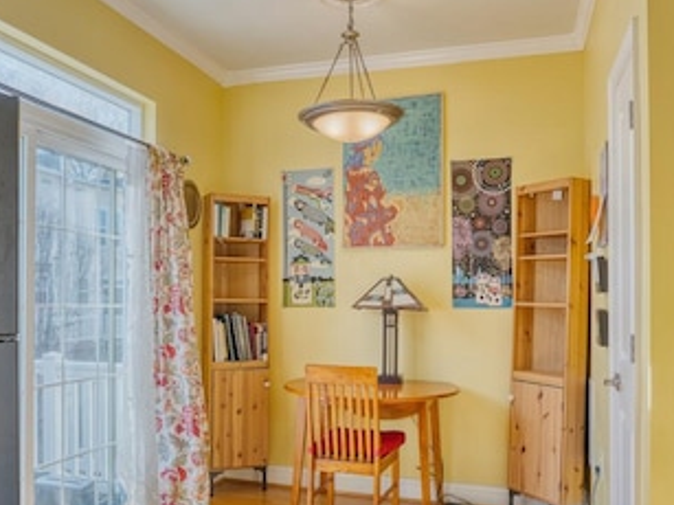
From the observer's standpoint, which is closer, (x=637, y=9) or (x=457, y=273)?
(x=637, y=9)

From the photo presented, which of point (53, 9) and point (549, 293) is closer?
point (53, 9)

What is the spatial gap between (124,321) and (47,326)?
22.6 inches

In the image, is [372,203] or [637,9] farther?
[372,203]

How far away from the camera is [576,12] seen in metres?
3.78

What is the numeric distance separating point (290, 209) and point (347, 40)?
3.86ft

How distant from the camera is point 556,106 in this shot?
4168 millimetres

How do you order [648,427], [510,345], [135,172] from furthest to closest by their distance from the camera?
[510,345]
[135,172]
[648,427]

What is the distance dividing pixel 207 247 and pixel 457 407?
1.84 m

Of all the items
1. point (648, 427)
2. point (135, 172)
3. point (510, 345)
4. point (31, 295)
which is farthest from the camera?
point (510, 345)

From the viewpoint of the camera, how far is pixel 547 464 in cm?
371

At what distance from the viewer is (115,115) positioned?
11.9ft

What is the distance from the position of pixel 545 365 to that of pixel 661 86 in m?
2.26

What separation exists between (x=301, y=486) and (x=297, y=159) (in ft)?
6.84

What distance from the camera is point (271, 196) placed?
180 inches

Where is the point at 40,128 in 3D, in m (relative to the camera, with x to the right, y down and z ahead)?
(-1.28, -0.53, 2.89)

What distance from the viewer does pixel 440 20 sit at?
3.83 meters

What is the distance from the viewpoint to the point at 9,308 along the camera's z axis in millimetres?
1228

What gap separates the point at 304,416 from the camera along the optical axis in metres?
3.58

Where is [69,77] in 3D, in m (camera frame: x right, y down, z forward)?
(-1.27, -0.82, 3.20)

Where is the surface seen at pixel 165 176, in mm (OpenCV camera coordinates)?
(-913, -396, 3597)

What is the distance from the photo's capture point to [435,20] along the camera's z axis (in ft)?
12.6

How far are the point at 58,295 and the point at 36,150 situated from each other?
2.17 ft
